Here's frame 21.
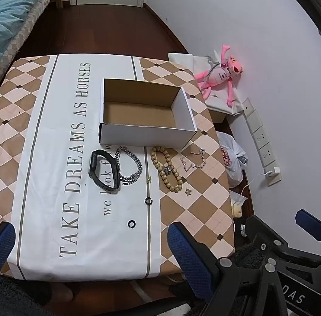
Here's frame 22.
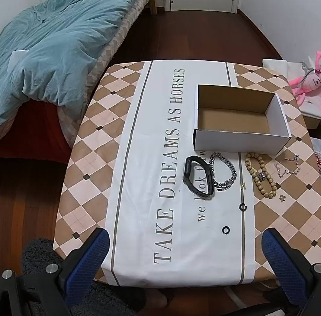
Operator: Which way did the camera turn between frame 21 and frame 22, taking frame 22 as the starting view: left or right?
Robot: Right
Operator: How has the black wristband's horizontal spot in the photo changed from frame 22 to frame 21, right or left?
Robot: Left
